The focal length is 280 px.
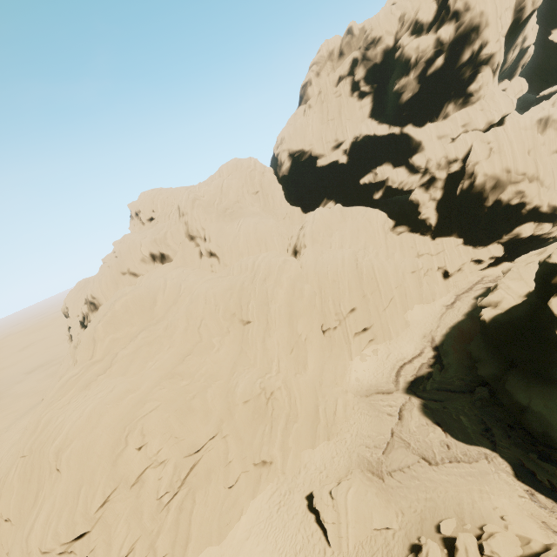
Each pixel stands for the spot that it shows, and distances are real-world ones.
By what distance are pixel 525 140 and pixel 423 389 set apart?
3140cm

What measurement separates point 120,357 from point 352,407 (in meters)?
20.1

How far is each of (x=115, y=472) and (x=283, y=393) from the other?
41.7 feet

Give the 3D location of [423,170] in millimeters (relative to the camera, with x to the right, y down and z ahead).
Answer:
(19463, -14553, 37406)

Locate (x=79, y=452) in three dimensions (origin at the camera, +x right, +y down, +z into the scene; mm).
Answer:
(-11626, 10201, 16281)

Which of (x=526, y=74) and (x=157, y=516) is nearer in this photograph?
(x=157, y=516)

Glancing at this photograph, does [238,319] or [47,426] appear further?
[238,319]

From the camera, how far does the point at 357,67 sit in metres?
45.2

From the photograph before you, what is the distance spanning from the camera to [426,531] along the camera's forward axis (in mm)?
14898

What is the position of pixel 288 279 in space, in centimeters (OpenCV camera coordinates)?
(106, 14, 2953)

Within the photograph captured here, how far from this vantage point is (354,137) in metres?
44.2

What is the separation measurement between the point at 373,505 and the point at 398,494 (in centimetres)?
183

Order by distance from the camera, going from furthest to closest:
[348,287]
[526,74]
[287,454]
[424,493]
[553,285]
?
[526,74] > [348,287] > [287,454] > [424,493] > [553,285]

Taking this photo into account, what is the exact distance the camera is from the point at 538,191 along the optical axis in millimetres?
33031

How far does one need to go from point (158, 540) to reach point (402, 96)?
51.9m

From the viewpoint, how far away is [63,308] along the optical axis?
6762 centimetres

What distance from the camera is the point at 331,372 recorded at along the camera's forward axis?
2728 cm

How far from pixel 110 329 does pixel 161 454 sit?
11.8 m

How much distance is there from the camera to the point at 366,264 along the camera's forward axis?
31.9 metres

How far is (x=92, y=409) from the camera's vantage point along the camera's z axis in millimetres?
17797

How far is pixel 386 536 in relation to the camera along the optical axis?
51.1 ft

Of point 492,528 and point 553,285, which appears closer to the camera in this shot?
point 492,528

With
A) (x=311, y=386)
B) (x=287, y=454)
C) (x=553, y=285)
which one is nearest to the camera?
(x=553, y=285)
